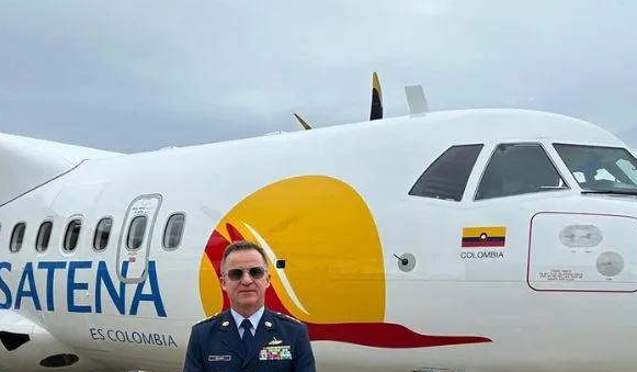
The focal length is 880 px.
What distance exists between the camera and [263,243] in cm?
817

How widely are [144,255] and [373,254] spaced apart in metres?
2.89

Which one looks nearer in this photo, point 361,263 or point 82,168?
point 361,263

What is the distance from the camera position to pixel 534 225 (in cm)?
683

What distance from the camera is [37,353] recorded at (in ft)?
34.3

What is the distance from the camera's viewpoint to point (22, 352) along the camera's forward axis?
415 inches

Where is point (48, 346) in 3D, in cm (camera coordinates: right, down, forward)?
(-329, 195, 1035)

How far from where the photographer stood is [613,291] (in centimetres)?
653

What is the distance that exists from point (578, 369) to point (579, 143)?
1867 mm

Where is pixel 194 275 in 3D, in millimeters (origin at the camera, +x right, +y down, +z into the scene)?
(-1229, 892, 8609)

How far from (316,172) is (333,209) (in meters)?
0.51

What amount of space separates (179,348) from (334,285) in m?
2.17

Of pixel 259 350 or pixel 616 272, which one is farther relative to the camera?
pixel 616 272

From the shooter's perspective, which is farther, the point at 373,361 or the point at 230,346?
the point at 373,361

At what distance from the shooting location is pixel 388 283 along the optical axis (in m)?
7.36

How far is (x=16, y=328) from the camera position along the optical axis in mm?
10470

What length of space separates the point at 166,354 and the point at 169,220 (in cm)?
145

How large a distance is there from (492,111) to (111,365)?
558 centimetres

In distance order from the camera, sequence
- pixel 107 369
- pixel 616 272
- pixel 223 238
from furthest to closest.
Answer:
pixel 107 369 > pixel 223 238 > pixel 616 272

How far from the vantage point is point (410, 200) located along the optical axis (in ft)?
24.6

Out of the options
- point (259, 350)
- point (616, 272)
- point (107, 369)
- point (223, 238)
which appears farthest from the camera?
point (107, 369)

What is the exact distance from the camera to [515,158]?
7300 millimetres

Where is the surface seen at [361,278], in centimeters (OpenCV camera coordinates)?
(36, 78, 749)
